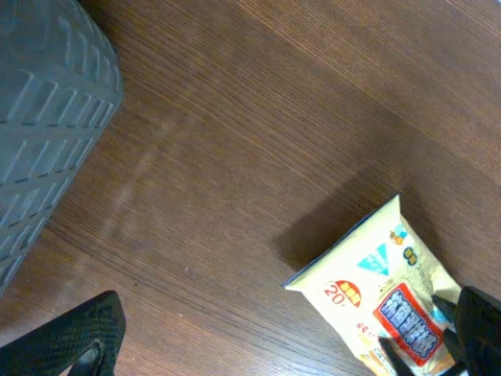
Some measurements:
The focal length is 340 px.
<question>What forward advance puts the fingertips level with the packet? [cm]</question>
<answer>17.9 cm</answer>
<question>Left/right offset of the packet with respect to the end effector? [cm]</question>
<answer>right by 7.5 cm</answer>
